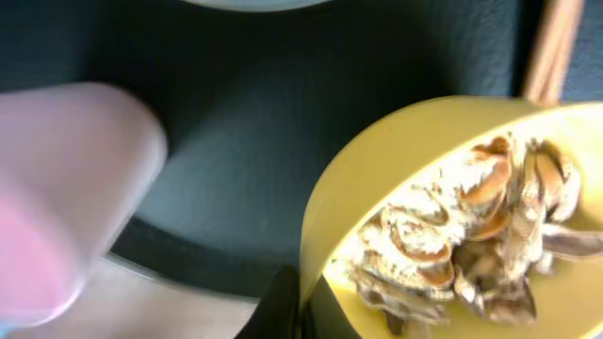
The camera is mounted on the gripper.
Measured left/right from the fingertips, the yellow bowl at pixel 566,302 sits 9.3 centimeters right.
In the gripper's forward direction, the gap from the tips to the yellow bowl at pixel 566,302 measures 0.5 centimeters.
